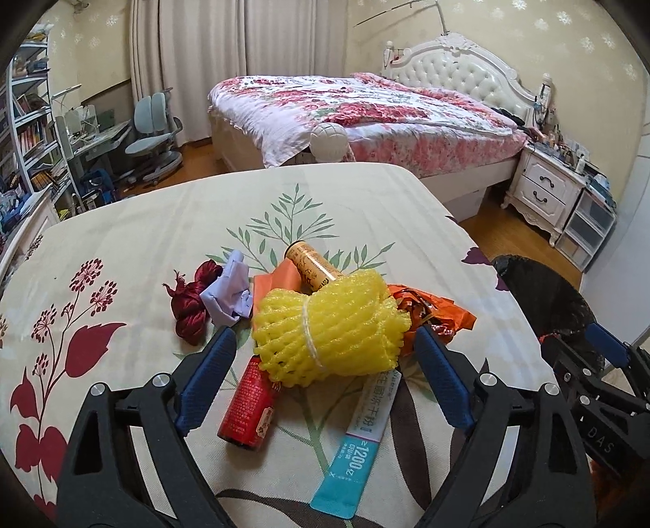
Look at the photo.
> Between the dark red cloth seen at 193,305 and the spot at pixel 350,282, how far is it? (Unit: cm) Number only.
10.7
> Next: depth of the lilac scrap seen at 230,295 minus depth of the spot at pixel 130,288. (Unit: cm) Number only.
-2.5
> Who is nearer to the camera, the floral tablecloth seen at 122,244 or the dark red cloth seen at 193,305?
dark red cloth
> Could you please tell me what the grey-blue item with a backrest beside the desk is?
It is an office chair.
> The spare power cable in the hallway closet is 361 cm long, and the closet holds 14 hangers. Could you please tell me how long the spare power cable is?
361 cm
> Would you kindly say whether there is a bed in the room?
Yes, there is.
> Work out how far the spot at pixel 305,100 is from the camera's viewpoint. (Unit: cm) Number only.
72.5
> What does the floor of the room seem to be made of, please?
It looks like wood.
